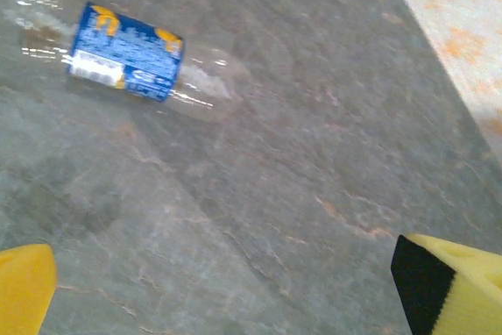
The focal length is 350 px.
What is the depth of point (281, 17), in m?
0.389
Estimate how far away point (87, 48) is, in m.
0.238
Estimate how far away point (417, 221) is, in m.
0.447
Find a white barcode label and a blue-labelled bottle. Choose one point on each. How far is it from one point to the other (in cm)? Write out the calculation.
White barcode label: pixel (91, 67), depth ≈ 24.7 cm
Blue-labelled bottle: pixel (34, 25), depth ≈ 23.4 cm
Difference in the image plane ≈ 4.3 cm
Depth difference = 24.7 - 23.4 = 1.3 cm
Straight-line distance = √(difference in the image plane² + depth difference²) = √(4.3² + 1.3²) = 4.5 cm
